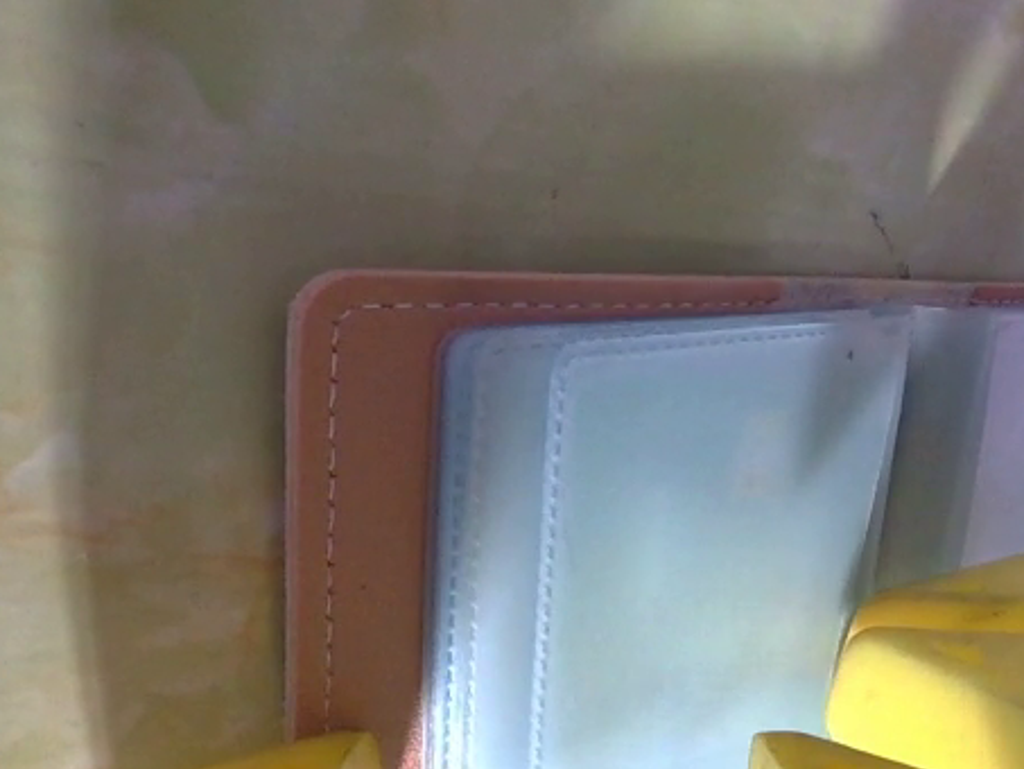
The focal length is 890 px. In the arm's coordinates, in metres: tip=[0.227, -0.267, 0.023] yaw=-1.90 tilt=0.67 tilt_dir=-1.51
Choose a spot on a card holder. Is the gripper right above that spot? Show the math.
Card holder: at (663, 489)
Going straight down, the gripper lands at: (553, 715)
Gap right in the picture ≈ 0.013 m
Gap up in the picture ≈ 0.023 m
Picture right, in the arm's axes = (cos(yaw), sin(yaw)) = (cos(-1.90), sin(-1.90)) = (-0.323, -0.946)
Picture up, in the arm's axes = (-sin(yaw), cos(yaw)) = (0.946, -0.323)
Move = gap right * picture right + gap up * picture up = 0.013 * (-0.323, -0.946) + 0.023 * (0.946, -0.323) = (0.018, -0.020) m
New position = tip + move = (0.227, -0.267) + (0.018, -0.020) = (0.245, -0.287) m
Distance to move = sqrt(0.018^2 + (-0.020)^2) = 0.027 m
Lined up (within 0.02 m)? 0.027 >= 0.02, so no
